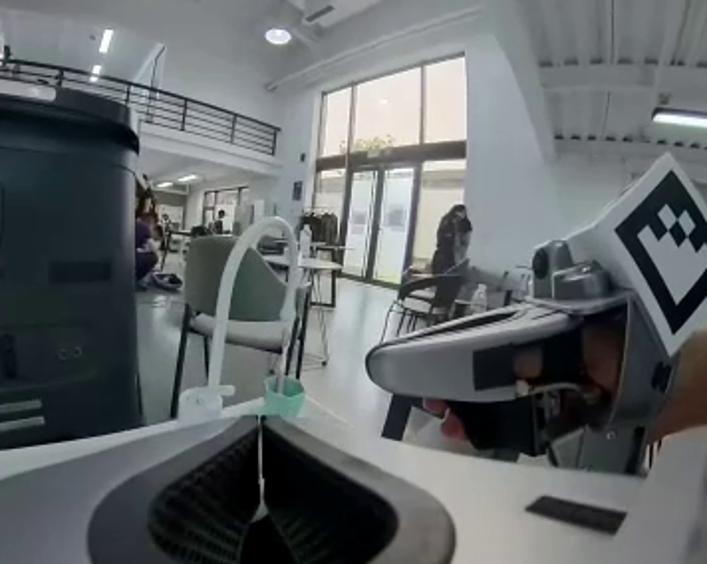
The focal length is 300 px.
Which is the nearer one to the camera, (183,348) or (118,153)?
(118,153)

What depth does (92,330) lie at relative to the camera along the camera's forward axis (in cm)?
41.9

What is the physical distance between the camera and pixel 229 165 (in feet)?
18.836

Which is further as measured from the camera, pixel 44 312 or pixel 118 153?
pixel 118 153

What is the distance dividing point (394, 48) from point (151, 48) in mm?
4451

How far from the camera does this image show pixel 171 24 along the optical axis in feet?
12.130

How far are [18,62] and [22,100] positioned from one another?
587.7 cm

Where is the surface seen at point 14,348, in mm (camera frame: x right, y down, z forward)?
(-551, 128, 288)

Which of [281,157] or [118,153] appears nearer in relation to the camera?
[118,153]

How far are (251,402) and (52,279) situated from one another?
42.3cm

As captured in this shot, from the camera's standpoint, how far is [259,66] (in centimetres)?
556.1

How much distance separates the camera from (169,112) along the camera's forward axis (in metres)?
4.373

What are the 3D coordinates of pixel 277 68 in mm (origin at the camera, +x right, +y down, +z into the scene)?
(-1456, -4940, 5837)

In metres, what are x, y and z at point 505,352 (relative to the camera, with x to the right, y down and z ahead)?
(0.068, 0.031, 0.135)

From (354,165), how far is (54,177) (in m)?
5.958

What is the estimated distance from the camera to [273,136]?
6.448 m

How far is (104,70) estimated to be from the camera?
349.3 cm

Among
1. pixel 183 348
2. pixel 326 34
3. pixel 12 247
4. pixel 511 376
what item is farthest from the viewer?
pixel 326 34

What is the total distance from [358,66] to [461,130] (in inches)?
92.10

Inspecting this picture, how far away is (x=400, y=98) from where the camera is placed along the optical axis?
511.9 centimetres

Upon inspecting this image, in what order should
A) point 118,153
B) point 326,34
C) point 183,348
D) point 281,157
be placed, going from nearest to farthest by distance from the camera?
1. point 118,153
2. point 183,348
3. point 326,34
4. point 281,157

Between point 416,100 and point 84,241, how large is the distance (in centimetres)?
575.0

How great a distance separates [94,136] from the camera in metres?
0.360
